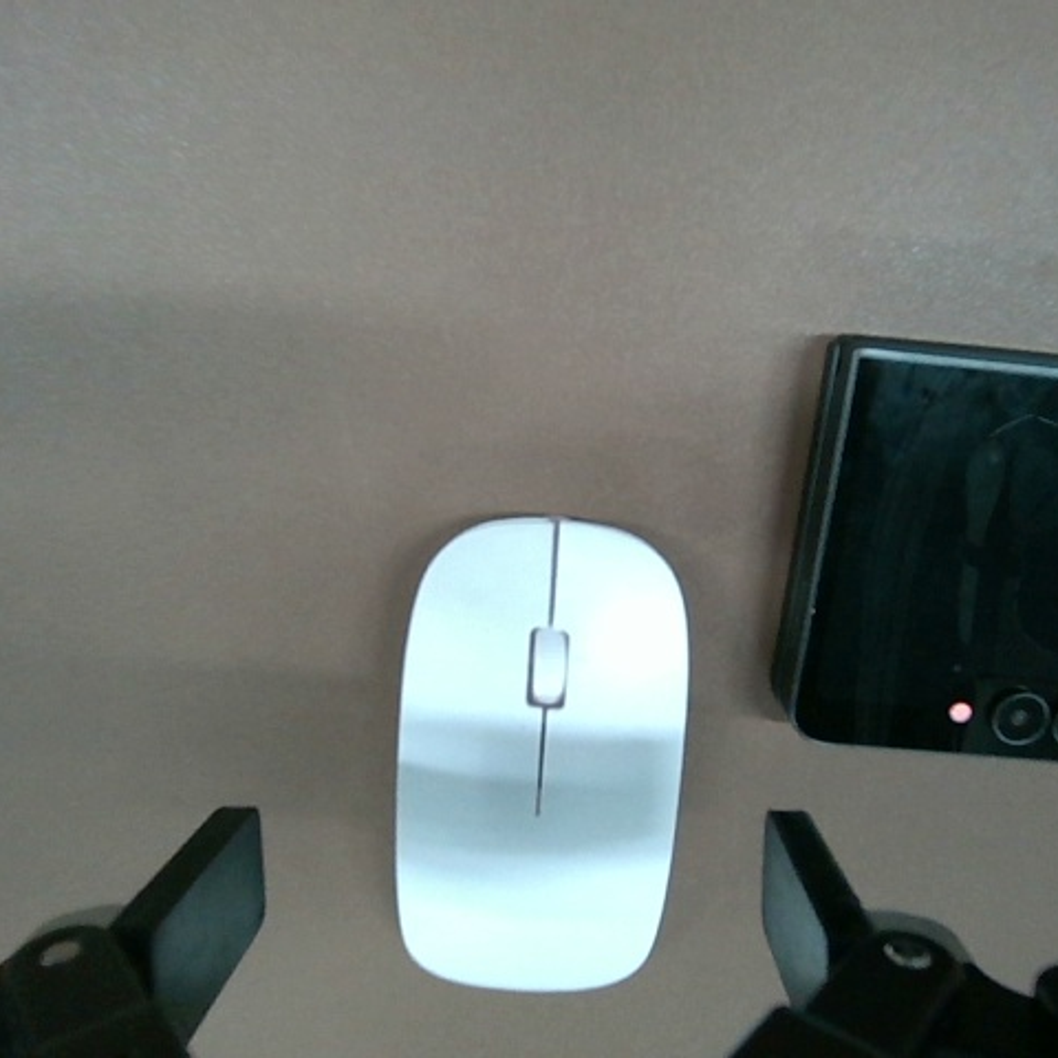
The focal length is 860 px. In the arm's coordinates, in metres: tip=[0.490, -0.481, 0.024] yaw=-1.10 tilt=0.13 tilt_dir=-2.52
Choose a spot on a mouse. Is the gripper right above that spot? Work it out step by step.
Mouse: at (543, 752)
Where the gripper would land: (514, 842)
Offset right in the picture ≈ 0.006 m
Offset up in the picture ≈ 0.021 m
Picture right, in the arm's axes = (cos(yaw), sin(yaw)) = (cos(-1.10), sin(-1.10)) = (0.454, -0.891)
Picture up, in the arm's axes = (-sin(yaw), cos(yaw)) = (0.891, 0.454)
Move = offset right × picture right + offset up × picture up = 0.006 × (0.454, -0.891) + 0.021 × (0.891, 0.454) = (0.021, 0.004) m
New position = tip + move = (0.490, -0.481) + (0.021, 0.004) = (0.511, -0.477) m
Distance to move = √(0.021² + 0.004²) = 0.021 m
Lined up (within 0.02 m)? 0.021 ≥ 0.02, so no
